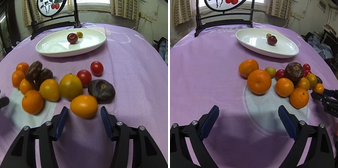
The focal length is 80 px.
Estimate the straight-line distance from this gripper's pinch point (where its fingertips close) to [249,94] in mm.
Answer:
29

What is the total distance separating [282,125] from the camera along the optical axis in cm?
12.4

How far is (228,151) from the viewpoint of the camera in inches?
3.40

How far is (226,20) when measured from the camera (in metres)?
0.353

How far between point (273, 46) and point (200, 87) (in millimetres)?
283

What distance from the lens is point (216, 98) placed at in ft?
0.450

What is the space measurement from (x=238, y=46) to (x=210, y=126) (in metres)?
0.255

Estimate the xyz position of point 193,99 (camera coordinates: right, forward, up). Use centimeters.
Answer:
(-12.3, 12.5, -3.2)

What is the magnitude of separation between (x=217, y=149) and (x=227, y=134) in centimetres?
3.5

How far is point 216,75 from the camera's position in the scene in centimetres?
16.8

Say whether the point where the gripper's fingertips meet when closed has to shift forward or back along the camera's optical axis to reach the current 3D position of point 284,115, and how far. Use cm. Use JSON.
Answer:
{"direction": "back", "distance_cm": 3.7}

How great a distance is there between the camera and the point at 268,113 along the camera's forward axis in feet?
0.446

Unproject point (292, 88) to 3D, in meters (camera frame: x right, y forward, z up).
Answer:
(0.076, 0.143, -0.008)

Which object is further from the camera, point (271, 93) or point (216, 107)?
point (271, 93)

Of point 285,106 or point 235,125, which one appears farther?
point 285,106

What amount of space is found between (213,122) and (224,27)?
0.519 meters

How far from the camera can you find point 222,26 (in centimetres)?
38.9

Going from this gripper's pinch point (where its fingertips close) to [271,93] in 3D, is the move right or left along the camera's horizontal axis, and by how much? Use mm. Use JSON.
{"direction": "right", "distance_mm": 45}

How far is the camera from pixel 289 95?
14.8cm

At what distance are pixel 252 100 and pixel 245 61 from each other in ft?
0.252

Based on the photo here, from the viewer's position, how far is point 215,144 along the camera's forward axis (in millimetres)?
89

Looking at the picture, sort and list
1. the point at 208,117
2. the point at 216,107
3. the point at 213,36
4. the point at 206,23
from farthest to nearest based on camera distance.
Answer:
the point at 206,23 → the point at 213,36 → the point at 216,107 → the point at 208,117

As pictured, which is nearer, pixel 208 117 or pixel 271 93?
pixel 208 117

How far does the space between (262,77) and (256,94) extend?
0.131ft

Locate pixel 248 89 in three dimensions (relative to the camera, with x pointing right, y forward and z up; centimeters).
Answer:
(-1.1, 16.1, -1.0)

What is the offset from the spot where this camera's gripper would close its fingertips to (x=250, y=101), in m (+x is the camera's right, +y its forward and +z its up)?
(0.003, 0.016, 0.005)

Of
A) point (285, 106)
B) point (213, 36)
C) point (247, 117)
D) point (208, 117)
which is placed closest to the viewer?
point (208, 117)
